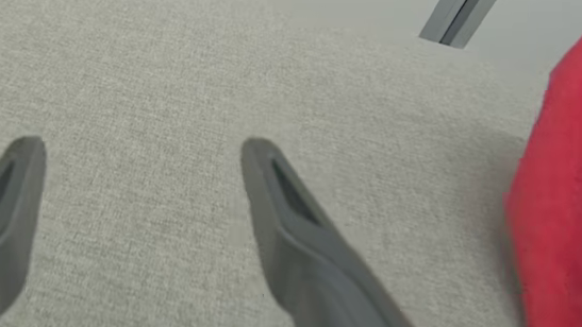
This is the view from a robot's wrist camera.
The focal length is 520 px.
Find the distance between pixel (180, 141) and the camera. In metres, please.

0.228 m or so.

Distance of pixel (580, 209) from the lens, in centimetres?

22.1 cm.

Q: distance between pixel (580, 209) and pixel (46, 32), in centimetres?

Looks like 25.2 cm.

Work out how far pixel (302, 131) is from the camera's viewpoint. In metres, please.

It's about 0.262 m away.

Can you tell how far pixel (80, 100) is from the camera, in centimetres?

Roughly 22.5 cm from the viewpoint.

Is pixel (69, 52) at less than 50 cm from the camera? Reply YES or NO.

YES

